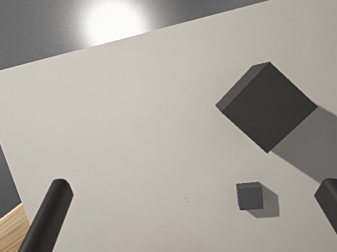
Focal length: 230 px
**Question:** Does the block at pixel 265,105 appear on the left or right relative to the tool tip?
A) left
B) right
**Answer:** B

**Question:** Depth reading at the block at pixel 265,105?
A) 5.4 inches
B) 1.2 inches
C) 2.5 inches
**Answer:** A

